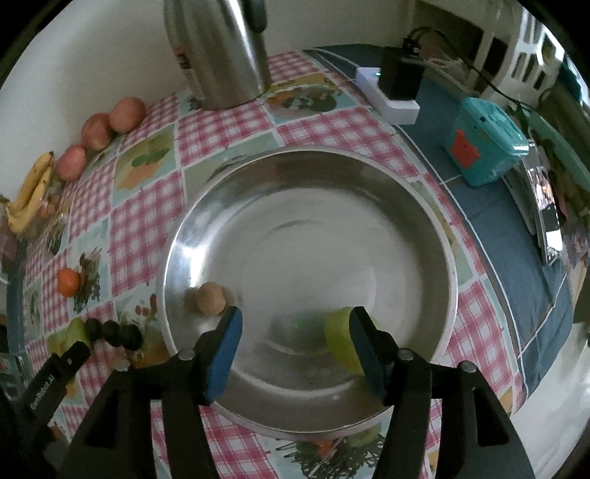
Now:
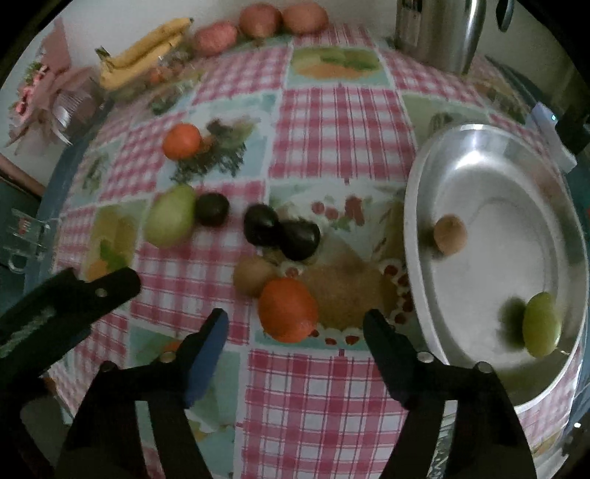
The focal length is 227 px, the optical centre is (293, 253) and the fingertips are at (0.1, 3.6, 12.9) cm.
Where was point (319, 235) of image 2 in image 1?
[139, 331]
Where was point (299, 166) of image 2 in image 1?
[124, 282]
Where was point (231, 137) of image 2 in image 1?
[91, 269]
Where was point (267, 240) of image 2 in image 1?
[115, 343]
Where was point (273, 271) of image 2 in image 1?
[130, 359]
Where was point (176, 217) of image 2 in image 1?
[77, 341]
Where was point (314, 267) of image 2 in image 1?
[148, 350]
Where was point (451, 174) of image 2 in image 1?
[212, 239]
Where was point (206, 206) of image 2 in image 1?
[89, 328]
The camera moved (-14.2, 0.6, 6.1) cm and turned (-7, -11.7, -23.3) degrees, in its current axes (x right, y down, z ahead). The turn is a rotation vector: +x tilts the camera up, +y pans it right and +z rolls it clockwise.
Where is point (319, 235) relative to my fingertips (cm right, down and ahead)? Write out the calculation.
Match in image 1: (139, 331)
Lens distortion: too large to triangulate
Depth ≈ 13.9 cm
Right of the camera = (x − centre x) × depth ÷ focal length = (319 − 293) × 13.9 ÷ 227 = 1.6 cm
Down from the camera = (y − centre y) × depth ÷ focal length = (235 − 253) × 13.9 ÷ 227 = -1.1 cm
From the fingertips = (right, down, depth) − fingertips = (1.6, -1.1, 13.9) − (0.1, 3.6, 12.9) = (1.5, -4.7, 1.0) cm
Between the fingers? no
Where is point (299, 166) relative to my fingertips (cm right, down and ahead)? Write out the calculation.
Match in image 1: (124, 282)
Lens distortion: too large to triangulate
Depth ≈ 16.8 cm
Right of the camera ≈ 0.4 cm
Down from the camera ≈ -6.8 cm
From the fingertips = (right, down, depth) − fingertips = (0.4, -6.8, 16.8) − (0.1, 3.6, 12.9) = (0.3, -10.4, 3.9) cm
Between the fingers? no
